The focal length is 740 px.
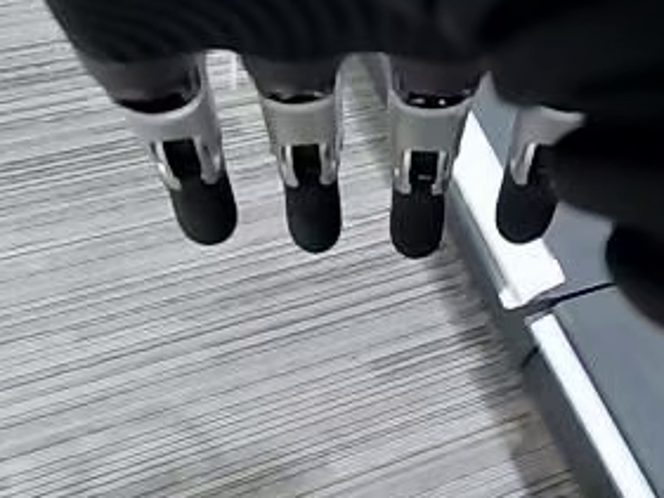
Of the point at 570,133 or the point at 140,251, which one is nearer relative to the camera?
the point at 570,133

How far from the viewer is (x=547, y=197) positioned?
0.574ft

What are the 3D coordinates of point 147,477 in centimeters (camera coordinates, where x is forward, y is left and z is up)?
(63.1, 15.8, -19.8)

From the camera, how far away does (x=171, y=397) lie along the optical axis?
67.5 centimetres

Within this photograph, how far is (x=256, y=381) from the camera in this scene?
688 mm

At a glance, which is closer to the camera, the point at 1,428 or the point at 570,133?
the point at 570,133

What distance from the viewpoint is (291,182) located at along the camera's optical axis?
189 millimetres

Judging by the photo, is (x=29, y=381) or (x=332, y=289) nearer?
(x=29, y=381)

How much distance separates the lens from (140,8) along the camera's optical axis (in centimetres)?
9.2

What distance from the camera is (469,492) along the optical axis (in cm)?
63.4

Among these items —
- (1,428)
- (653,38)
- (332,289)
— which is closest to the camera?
(653,38)

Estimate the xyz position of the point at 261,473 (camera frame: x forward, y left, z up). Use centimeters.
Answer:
(63.8, 6.3, -19.9)

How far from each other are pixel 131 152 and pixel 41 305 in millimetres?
198

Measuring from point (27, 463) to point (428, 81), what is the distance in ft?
2.008

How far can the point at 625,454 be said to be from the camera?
495mm

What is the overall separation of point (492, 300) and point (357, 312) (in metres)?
0.141

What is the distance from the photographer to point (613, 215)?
0.071m

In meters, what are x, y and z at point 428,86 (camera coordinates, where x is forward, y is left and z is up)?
(0.132, -0.017, 0.028)

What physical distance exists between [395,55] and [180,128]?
2.62 inches

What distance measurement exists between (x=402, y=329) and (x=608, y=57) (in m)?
0.671

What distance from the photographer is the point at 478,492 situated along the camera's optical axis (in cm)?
63.4

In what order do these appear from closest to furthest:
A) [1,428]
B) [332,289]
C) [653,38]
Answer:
[653,38] < [1,428] < [332,289]

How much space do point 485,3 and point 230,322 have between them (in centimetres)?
67.1
